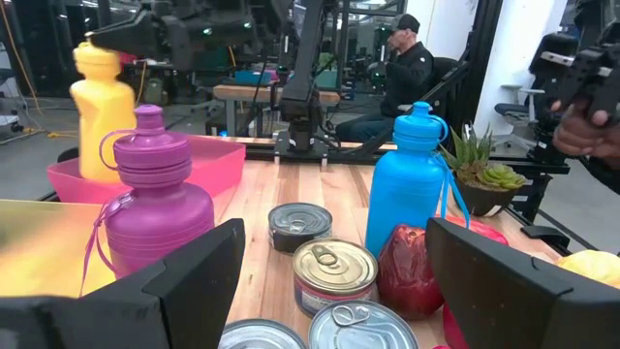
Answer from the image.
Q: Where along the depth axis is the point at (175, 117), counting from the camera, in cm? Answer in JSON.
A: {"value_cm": 378.2}
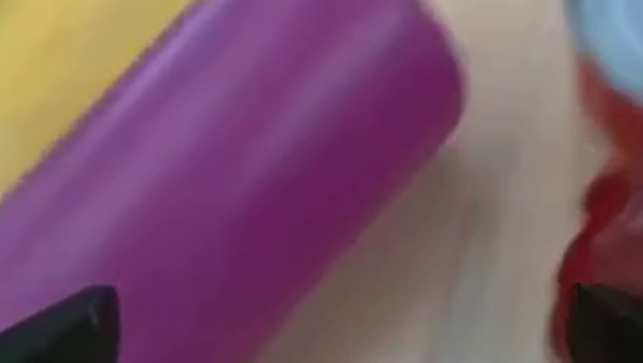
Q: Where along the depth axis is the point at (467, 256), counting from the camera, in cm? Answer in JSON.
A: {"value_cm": 18.8}
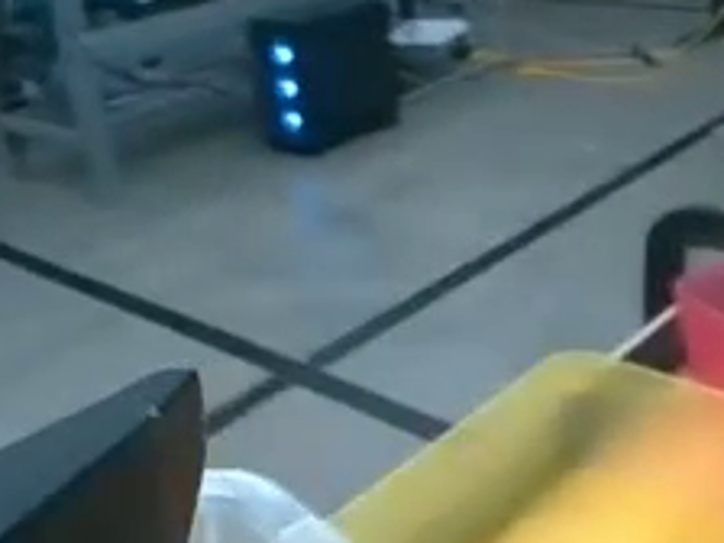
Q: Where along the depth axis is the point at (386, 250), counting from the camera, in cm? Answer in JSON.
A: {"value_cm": 293.2}
